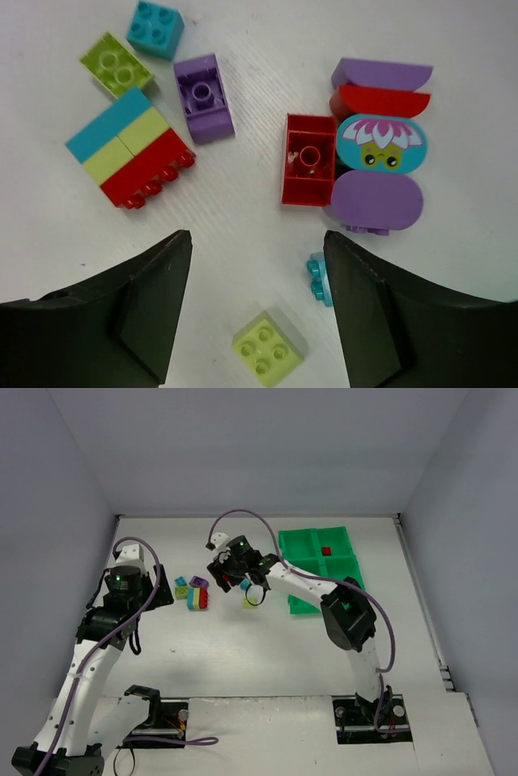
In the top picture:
Robot, how far forward along the approach axis is the teal brick near (320,279) from your fingertips? Answer in cm.
1.8 centimeters
Would the hand remain short of the hollow red brick near (309,158) following a 3 centimeters forward move along its axis?
a: Yes b: No
a
Which way must you shift to be aligned with the teal brick near (320,279): left or right?
a: left b: right
b
Tell me the sideways distance I'd have to cover to line up with the small yellow-green brick near (267,349). Answer in cm.
right: 0.8 centimeters
